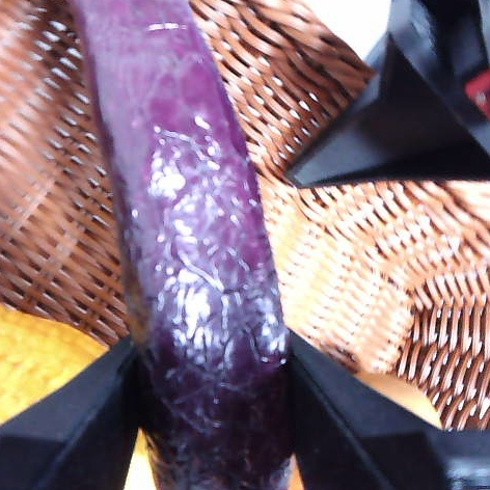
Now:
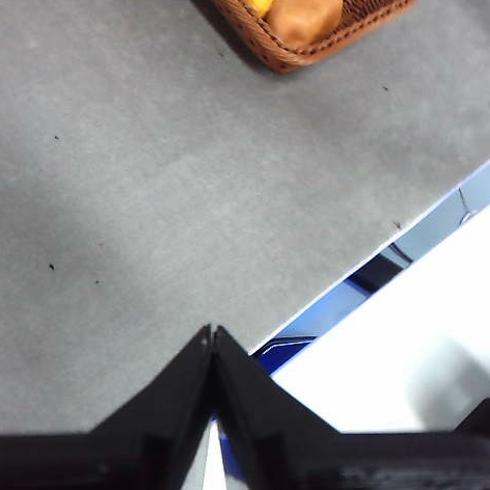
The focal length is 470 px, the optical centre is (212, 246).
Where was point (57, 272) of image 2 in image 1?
out of view
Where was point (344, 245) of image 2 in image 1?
out of view
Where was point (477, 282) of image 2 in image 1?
out of view
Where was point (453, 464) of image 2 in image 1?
on the gripper
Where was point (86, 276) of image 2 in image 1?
out of view
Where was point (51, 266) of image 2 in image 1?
out of view
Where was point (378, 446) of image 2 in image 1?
on the gripper
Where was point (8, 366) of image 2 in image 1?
out of view
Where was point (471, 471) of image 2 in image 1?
on the gripper
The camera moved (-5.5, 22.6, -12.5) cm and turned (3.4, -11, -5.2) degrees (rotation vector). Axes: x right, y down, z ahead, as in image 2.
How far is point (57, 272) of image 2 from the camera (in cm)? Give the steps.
Match in image 1: out of view, so can't triangulate
Depth ≈ 38.1 cm
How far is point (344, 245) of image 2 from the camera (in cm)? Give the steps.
Match in image 1: out of view, so can't triangulate
Depth ≈ 43.1 cm
